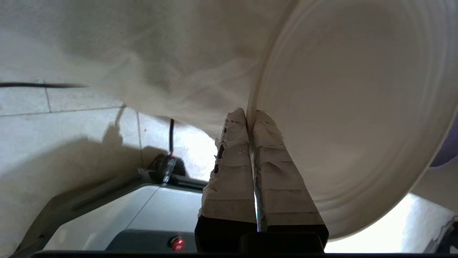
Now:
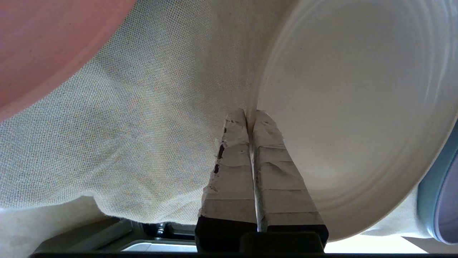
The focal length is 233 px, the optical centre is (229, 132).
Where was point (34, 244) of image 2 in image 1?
[43, 201]
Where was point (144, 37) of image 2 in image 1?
out of view
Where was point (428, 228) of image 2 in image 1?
hidden
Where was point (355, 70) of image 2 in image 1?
out of view
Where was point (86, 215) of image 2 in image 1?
[91, 176]
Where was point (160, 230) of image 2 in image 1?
[166, 178]
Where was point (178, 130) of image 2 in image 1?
[201, 8]
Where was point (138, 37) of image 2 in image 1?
out of view
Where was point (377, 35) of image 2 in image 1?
out of view
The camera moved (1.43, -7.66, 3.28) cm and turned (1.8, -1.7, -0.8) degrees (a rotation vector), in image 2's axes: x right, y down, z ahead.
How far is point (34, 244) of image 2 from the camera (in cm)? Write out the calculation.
In image 1: (43, 201)
Lens distortion: small
Without the rotation = (43, 201) rotated by (-1.8, 1.7, 0.8) degrees = (51, 205)
Disparity in y = 205 - 244 = -39 px
Pixels from centre = 205 - 132 = 73 px
Depth = (focal length * move down - pixels from centre * move ahead) / disparity = (233 * (-7.66) - 73 * 3.28) / (-39) = (-1784.78 - 239.44) / (-39) = -2024.22 / (-39) = 51.9 cm
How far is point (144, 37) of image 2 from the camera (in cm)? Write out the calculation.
In image 1: out of view, so can't triangulate
Depth ~ 9.9 cm
